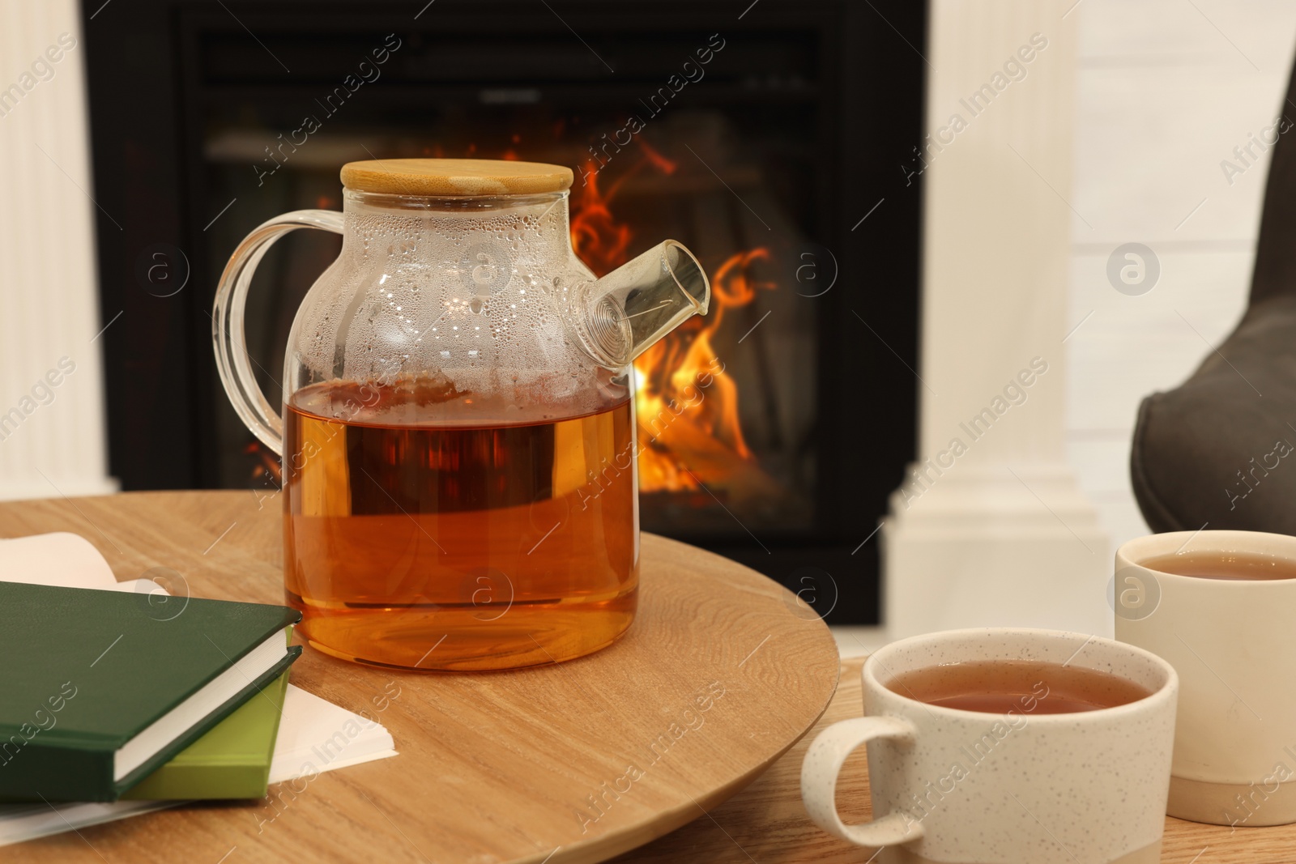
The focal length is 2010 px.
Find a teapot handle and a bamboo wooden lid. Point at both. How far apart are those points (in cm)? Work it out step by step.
Teapot handle: pixel (235, 321), depth: about 76.5 cm
Bamboo wooden lid: pixel (454, 177), depth: about 69.1 cm
Difference across the image: about 10.1 cm
Depth difference = 76.5 - 69.1 = 7.4 cm
Straight-line distance = sqrt(difference across the image^2 + depth difference^2) = sqrt(10.1^2 + 7.4^2) = 12.5 cm
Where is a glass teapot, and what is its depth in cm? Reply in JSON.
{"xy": [458, 416], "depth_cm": 70.1}
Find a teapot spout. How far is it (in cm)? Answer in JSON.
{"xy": [639, 304], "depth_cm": 72.4}
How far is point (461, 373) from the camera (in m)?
0.706
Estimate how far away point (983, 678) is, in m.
0.640
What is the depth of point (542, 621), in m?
0.719
